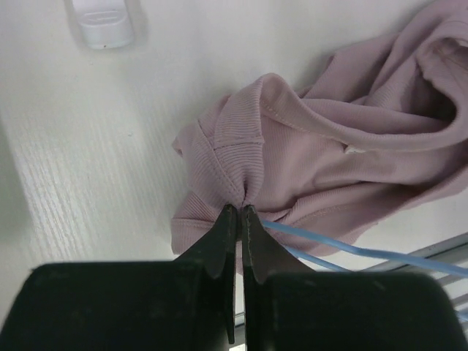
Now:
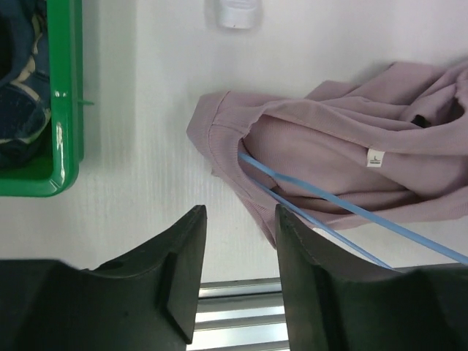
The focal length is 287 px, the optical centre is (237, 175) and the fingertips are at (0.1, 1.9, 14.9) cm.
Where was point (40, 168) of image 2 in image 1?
out of view
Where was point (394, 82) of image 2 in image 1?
[342, 75]
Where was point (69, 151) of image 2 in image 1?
out of view
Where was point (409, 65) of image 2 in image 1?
[351, 51]
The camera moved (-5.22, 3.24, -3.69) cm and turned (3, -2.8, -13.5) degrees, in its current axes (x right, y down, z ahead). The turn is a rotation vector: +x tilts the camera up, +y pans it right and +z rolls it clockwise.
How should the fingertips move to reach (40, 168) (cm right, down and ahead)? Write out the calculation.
Match in image 1: out of view, so can't triangulate
Depth by eye ≈ 19.7 cm
Right of the camera ≈ -13.7 cm
Down from the camera ≈ -0.5 cm
Offset = (right, down, depth) − fingertips = (-13.7, -0.5, 19.7) − (0.1, 1.9, 14.9) = (-13.8, -2.4, 4.8) cm
Between the fingers? no
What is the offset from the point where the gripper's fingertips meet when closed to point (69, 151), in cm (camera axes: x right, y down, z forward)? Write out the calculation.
Match in image 1: out of view, so can't triangulate
Depth by eye ≈ 17.7 cm
Right of the camera ≈ -10.5 cm
Down from the camera ≈ -1.6 cm
Offset = (right, down, depth) − fingertips = (-10.5, -1.6, 17.7) − (0.1, 1.9, 14.9) = (-10.6, -3.5, 2.8) cm
Between the fingers? no
